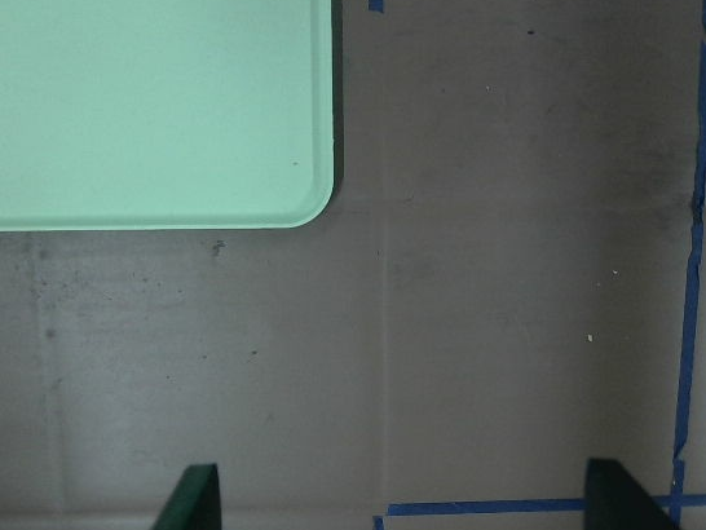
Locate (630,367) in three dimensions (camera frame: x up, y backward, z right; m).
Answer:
(-0.079, -0.460, 0.212)

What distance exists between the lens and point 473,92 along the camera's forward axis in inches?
16.79

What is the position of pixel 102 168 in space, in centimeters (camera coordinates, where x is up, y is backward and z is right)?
(6.8, -42.3, -17.6)

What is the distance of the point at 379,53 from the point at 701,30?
0.23m

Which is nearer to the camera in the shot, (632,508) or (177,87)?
(632,508)

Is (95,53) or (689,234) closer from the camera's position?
(95,53)

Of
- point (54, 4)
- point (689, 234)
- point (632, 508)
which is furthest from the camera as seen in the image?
point (689, 234)

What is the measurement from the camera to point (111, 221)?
428 millimetres

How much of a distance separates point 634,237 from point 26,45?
0.45 m

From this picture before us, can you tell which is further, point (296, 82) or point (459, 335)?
point (459, 335)

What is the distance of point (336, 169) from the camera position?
43.0 cm

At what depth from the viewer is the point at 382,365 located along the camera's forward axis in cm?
45.3

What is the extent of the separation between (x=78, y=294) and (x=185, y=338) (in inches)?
3.27

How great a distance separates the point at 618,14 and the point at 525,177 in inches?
5.13

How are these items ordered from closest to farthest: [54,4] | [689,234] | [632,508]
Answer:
[632,508] < [54,4] < [689,234]

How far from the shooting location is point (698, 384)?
18.25 inches

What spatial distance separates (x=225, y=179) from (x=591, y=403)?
1.061 feet

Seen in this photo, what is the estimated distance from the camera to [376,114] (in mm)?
426

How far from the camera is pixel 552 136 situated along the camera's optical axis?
43.3cm

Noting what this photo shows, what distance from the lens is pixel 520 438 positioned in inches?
18.30

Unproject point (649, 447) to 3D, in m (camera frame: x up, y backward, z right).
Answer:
(-0.143, -0.469, 0.232)

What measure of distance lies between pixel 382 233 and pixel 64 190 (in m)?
0.23

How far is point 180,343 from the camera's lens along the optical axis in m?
0.45
